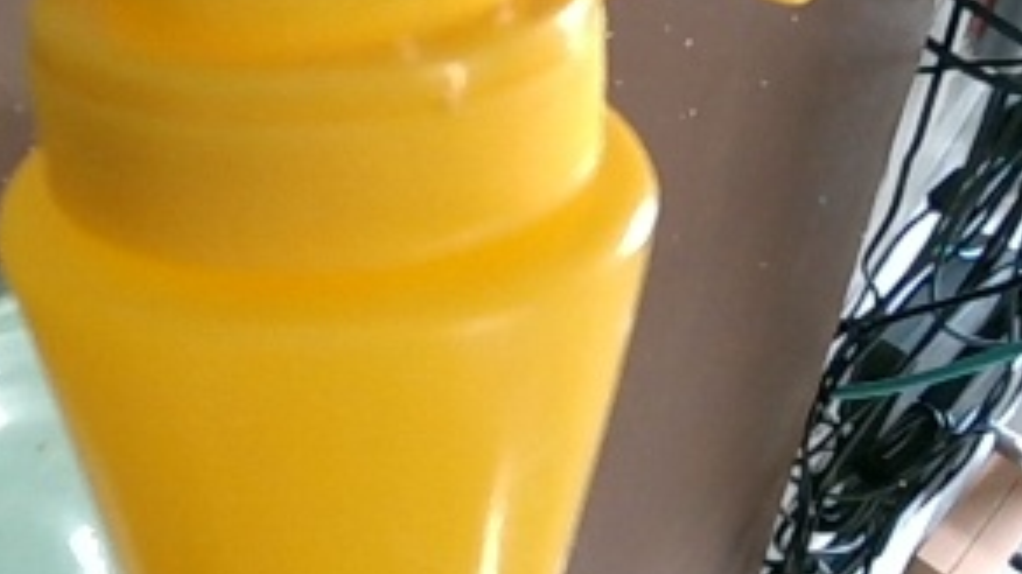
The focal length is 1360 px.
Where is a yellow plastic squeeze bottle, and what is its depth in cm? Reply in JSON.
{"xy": [323, 229], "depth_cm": 8.0}
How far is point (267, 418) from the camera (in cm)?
8.0
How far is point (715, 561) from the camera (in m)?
0.913
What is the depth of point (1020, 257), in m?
0.878
